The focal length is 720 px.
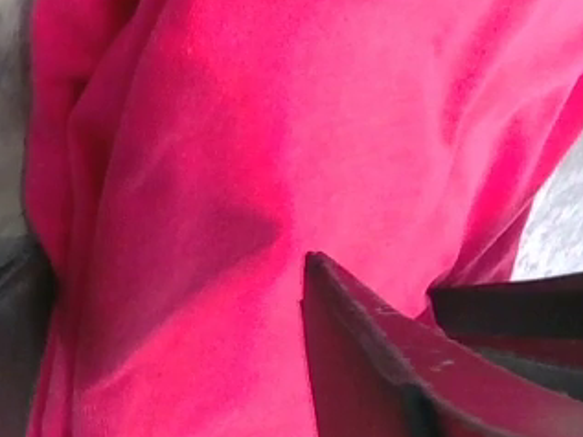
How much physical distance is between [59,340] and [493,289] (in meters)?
0.184

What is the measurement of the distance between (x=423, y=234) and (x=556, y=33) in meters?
0.069

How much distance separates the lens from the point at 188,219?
0.134 metres

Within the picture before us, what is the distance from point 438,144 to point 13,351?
0.125 meters

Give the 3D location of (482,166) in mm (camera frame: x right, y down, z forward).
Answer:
(61, -17, 243)

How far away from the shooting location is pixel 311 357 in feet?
0.445

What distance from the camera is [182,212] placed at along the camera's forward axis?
0.434ft

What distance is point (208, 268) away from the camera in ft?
0.472

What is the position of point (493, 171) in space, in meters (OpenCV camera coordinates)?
(0.068, -0.016, 0.253)

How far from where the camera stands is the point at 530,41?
0.201 m

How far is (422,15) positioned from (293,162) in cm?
4.5

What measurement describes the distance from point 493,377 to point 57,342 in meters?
0.090

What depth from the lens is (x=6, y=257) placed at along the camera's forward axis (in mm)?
140

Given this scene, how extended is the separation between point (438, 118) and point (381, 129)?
29 mm

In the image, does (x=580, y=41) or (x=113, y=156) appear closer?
(x=113, y=156)

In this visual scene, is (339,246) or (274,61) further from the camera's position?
(339,246)

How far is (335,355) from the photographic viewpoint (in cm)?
11.2

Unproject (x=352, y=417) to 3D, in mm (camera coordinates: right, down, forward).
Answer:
(8, 27, 100)

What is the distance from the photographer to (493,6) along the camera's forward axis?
181 millimetres

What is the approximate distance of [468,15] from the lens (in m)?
0.175

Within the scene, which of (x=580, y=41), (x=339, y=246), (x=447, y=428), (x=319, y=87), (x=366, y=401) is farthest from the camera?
(x=580, y=41)

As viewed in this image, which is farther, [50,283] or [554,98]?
[554,98]

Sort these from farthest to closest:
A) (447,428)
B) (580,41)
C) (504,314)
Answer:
1. (504,314)
2. (580,41)
3. (447,428)
